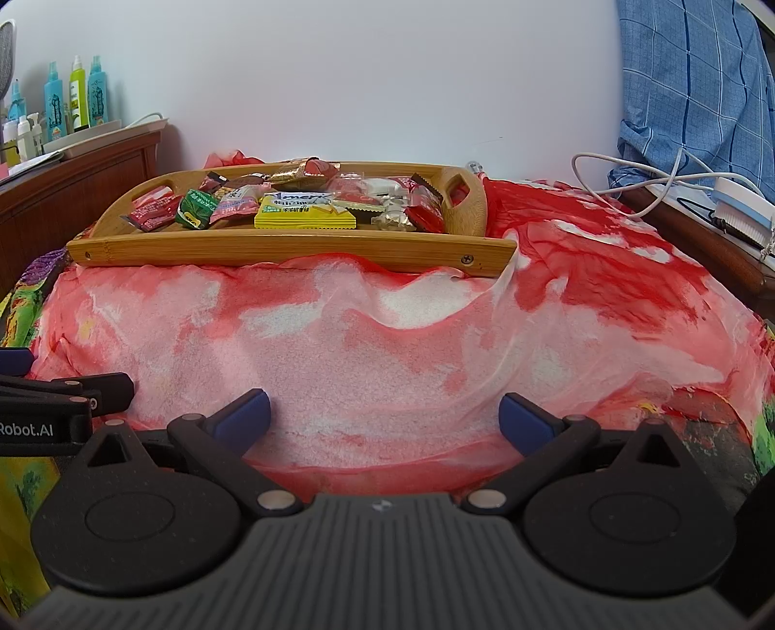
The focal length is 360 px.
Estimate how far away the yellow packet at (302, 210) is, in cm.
27.6
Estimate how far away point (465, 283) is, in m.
0.221
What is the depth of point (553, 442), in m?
0.074
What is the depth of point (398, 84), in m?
0.585
